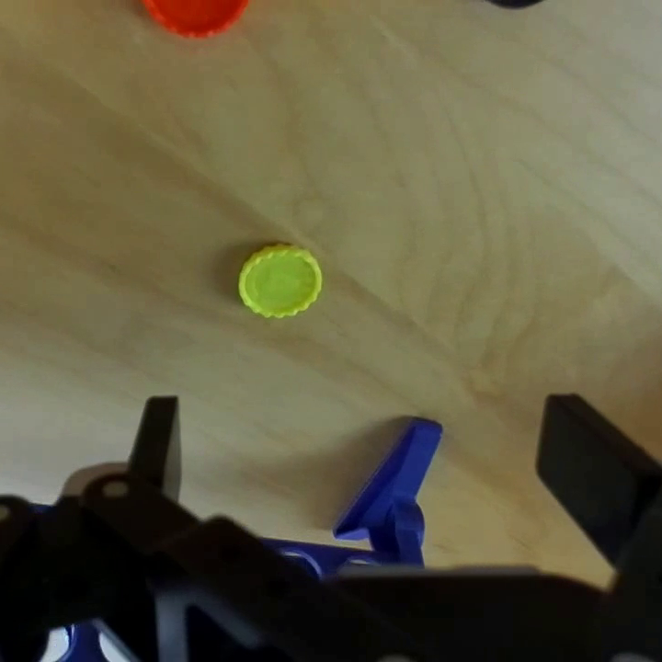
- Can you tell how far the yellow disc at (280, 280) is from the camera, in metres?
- 0.259 metres
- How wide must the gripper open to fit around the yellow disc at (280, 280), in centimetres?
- 3.3 centimetres
